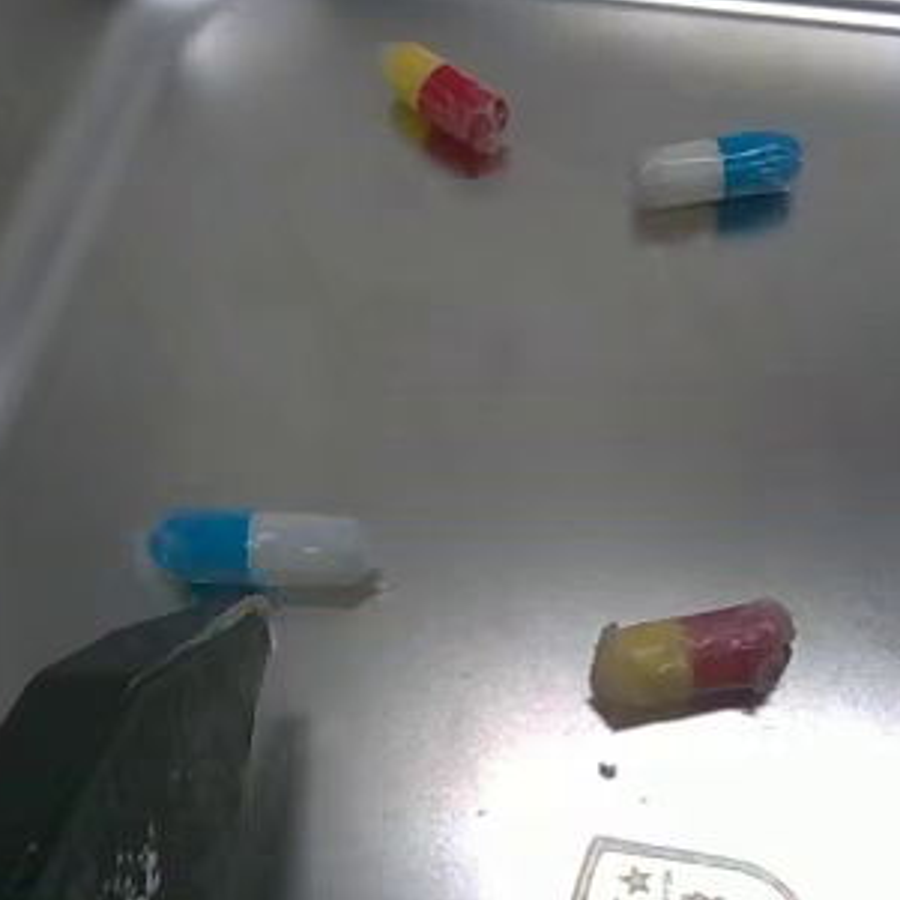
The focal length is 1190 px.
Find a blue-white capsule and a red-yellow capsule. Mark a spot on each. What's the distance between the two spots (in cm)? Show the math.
Blue-white capsule: at (261, 548), depth ≈ 12.0 cm
Red-yellow capsule: at (689, 659), depth ≈ 11.5 cm
Offset in the image plane ≈ 4.4 cm
Depth offset = 12.0 - 11.5 = 0.5 cm
Distance = √(offset in the image plane² + depth offset²) = √(4.4² + 0.5²) = 4.4 cm
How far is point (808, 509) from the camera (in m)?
0.130
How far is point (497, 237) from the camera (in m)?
0.150
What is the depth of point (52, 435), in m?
0.136
